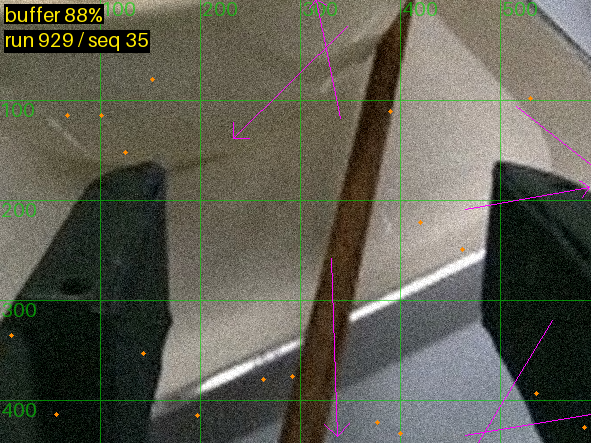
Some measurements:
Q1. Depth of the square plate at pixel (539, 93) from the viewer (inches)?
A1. 6.6in.

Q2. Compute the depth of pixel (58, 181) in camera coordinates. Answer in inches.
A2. 6.3in.

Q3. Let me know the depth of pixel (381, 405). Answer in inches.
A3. 5.5in.

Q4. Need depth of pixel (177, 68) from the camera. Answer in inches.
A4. 4.2in.

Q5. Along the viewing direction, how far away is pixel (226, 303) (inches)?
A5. 5.7in.

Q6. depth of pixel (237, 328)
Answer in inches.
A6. 5.6in.

